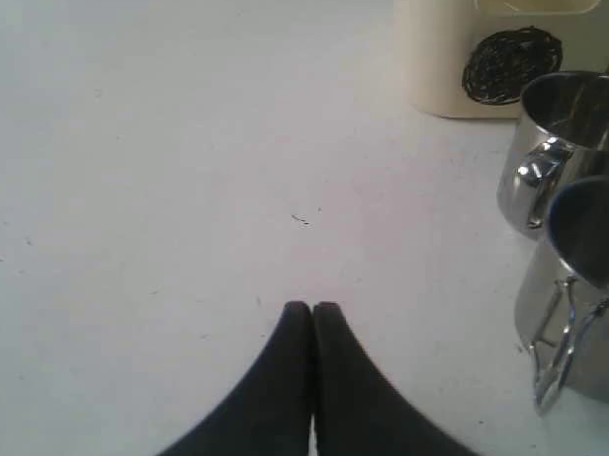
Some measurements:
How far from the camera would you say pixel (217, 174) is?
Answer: 36.0 cm
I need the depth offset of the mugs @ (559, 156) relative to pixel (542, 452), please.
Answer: 4.1 cm
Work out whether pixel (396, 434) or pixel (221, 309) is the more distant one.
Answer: pixel (221, 309)
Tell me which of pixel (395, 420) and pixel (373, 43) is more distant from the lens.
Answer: pixel (373, 43)
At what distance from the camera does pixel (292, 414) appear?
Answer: 7.3 cm
